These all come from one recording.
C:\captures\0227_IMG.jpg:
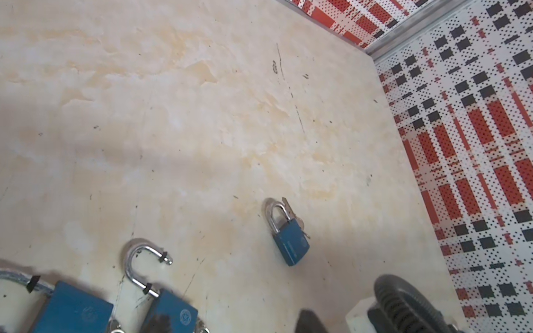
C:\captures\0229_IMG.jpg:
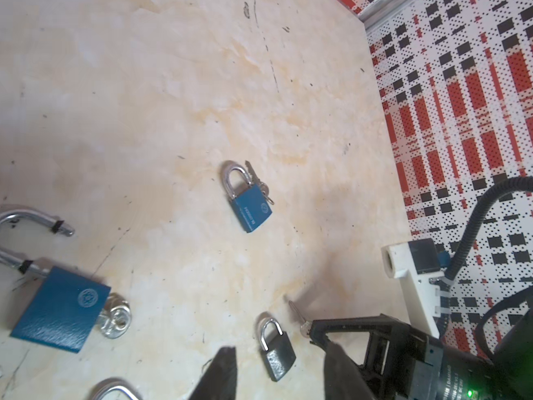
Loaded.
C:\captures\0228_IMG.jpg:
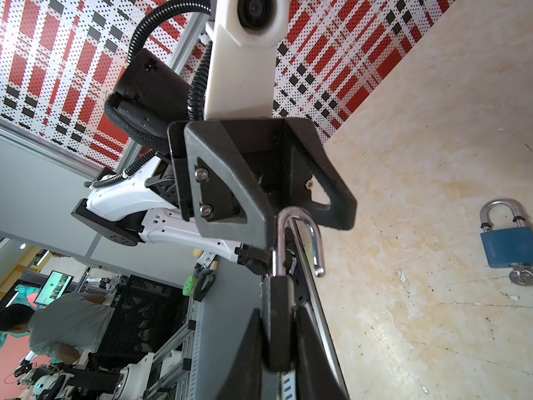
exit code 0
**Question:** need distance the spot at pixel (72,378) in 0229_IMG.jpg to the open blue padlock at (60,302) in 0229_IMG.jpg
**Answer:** I'd say 1.8 in.

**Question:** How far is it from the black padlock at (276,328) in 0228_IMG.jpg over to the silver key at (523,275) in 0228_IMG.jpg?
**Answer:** Straight line: 12.6 in.

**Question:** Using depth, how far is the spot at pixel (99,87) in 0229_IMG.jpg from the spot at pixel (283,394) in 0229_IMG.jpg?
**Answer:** Roughly 11.7 in.

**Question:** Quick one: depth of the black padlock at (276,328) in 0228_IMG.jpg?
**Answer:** Its depth is about 3.1 in.

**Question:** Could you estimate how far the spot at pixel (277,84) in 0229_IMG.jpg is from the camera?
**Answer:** 14.4 in.

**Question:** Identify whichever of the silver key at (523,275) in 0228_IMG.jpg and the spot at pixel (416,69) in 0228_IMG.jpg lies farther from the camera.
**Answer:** My answer is the spot at pixel (416,69) in 0228_IMG.jpg.

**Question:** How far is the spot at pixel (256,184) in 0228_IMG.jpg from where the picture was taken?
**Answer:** The camera is 3.9 in from the spot at pixel (256,184) in 0228_IMG.jpg.

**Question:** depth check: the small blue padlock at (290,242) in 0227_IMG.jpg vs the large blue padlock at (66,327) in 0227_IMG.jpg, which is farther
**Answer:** I'd go with the small blue padlock.

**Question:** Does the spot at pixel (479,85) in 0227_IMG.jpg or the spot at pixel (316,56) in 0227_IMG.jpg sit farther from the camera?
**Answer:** The spot at pixel (479,85) in 0227_IMG.jpg is further.

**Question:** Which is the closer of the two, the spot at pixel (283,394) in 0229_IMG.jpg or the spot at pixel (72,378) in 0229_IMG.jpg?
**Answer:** That's the spot at pixel (72,378) in 0229_IMG.jpg.

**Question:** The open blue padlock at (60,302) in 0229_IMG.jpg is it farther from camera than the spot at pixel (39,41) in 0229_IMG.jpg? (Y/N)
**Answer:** N

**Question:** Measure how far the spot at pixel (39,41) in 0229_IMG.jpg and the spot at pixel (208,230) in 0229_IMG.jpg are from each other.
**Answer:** Around 6.8 in, point to point.

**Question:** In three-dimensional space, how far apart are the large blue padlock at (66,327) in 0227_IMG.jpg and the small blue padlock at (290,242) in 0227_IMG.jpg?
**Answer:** It's about 8.7 in.

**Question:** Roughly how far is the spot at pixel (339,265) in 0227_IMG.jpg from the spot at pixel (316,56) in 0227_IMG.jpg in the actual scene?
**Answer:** Best guess: 13.5 in.

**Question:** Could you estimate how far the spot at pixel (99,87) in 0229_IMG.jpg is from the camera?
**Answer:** Close to 8.5 in.

